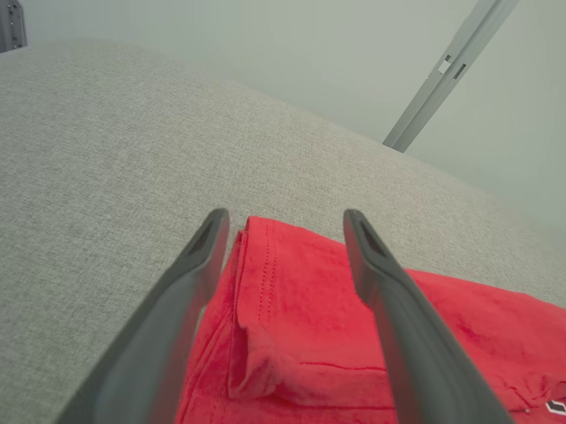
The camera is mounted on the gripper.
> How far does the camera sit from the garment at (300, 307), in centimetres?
18.2 centimetres.
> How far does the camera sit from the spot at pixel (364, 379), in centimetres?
16.2 centimetres.
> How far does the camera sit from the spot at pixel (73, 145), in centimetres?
19.5 centimetres.
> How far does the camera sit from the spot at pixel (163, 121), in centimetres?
25.0 centimetres.
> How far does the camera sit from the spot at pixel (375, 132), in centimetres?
75.1 centimetres.
